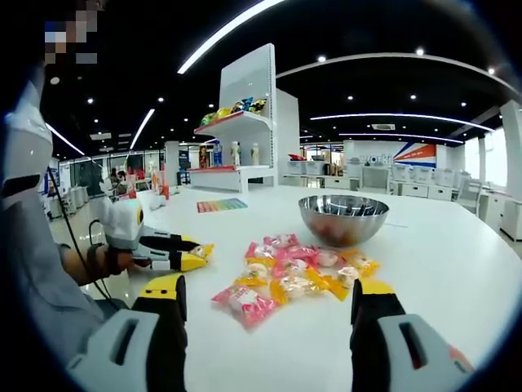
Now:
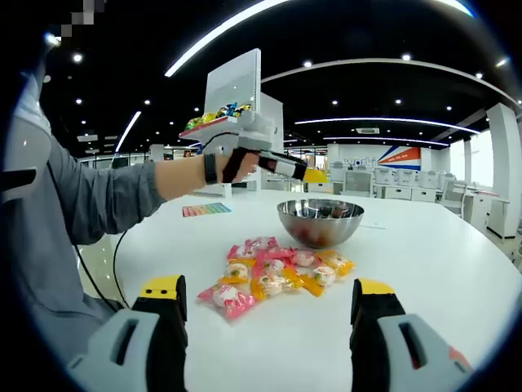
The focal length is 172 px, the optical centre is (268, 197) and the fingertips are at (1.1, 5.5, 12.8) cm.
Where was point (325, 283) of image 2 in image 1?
[350, 285]
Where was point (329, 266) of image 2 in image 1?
[354, 266]
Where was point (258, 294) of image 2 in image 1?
[280, 298]
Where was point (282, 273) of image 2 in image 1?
[305, 275]
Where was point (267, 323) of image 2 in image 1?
[288, 330]
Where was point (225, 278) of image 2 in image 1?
[243, 279]
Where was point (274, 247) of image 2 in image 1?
[295, 246]
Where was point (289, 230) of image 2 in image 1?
[310, 227]
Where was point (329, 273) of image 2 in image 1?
[355, 274]
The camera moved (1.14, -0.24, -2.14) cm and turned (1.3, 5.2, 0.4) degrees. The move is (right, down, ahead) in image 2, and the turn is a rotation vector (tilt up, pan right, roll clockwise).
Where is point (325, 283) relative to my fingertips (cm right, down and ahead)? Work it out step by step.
In image 1: (350, 285)
Lens distortion: too large to triangulate
Estimated depth ≈ 22.6 cm
Right of the camera ≈ 8.5 cm
Down from the camera ≈ 13.1 cm
Offset = (right, down, depth) − fingertips = (8.5, 13.1, 22.6) − (1.1, 5.5, 12.8) = (7.4, 7.6, 9.8) cm
Between the fingers? no
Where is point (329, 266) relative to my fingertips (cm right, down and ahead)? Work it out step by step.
In image 1: (354, 266)
Lens distortion: too large to triangulate
Estimated depth ≈ 25.9 cm
Right of the camera ≈ 10.1 cm
Down from the camera ≈ 11.6 cm
Offset = (right, down, depth) − fingertips = (10.1, 11.6, 25.9) − (1.1, 5.5, 12.8) = (9.0, 6.1, 13.1) cm
Between the fingers? no
